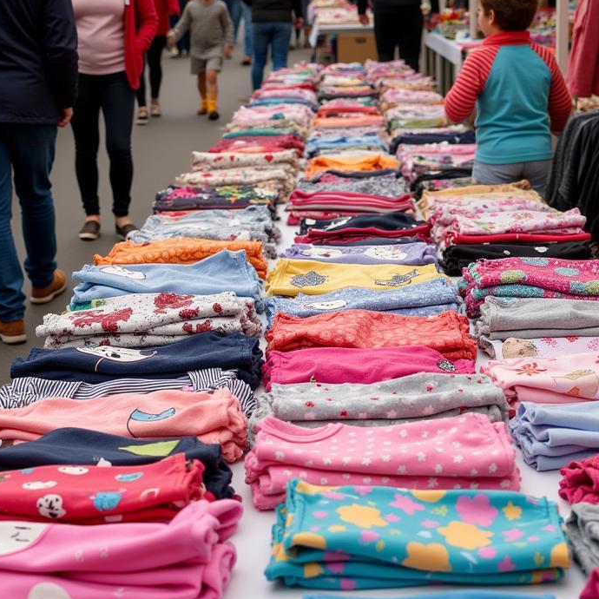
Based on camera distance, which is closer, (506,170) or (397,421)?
(397,421)

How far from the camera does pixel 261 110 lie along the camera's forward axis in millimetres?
6320

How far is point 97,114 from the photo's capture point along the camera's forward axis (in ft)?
19.1

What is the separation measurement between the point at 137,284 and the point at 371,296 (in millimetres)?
606

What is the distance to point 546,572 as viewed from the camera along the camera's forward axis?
1608 mm

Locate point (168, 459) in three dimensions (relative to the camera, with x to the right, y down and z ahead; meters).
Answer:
(-0.21, 0.26, 1.81)

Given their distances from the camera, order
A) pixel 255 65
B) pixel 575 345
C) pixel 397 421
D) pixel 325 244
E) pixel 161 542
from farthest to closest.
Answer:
pixel 255 65 > pixel 325 244 > pixel 575 345 > pixel 397 421 > pixel 161 542

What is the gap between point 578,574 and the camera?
5.40 feet

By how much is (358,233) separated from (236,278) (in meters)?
0.67

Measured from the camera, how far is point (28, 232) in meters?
4.81

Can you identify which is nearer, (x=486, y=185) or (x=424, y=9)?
(x=486, y=185)

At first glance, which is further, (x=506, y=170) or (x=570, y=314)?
(x=506, y=170)

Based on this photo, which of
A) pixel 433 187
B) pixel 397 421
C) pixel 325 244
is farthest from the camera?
pixel 433 187

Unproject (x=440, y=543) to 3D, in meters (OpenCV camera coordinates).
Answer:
(0.21, 0.36, 1.61)

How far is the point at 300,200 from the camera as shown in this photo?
3.89 metres

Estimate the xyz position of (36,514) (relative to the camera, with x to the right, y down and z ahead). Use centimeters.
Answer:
(-40, 33, 170)

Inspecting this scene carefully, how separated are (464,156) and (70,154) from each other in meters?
6.06

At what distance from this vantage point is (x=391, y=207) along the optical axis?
3793 mm

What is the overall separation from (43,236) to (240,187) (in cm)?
108

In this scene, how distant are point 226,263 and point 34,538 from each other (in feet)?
4.64

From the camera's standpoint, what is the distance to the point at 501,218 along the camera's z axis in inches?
129

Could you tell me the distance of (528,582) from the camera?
161 cm

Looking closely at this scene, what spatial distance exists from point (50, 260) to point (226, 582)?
355 centimetres
